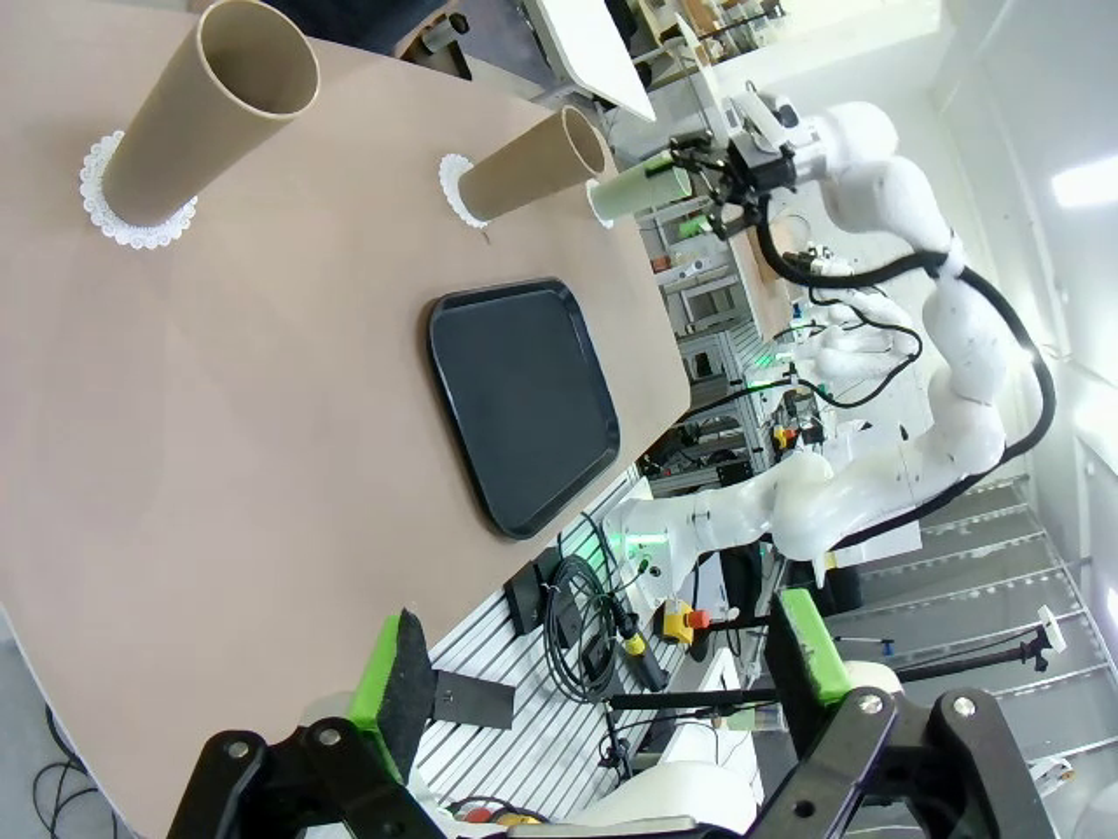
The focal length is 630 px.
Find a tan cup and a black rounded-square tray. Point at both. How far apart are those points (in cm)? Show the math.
Tan cup: at (238, 65), depth ≈ 31.4 cm
Black rounded-square tray: at (517, 371), depth ≈ 72.5 cm
Offset in the image plane ≈ 22.4 cm
Depth offset = 72.5 - 31.4 = 41.1 cm
Total distance = √(offset in the image plane² + depth offset²) = √(22.4² + 41.1²) = 46.8 cm
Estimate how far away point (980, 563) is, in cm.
394.0
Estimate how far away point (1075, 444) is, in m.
3.296
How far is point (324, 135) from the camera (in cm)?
53.0
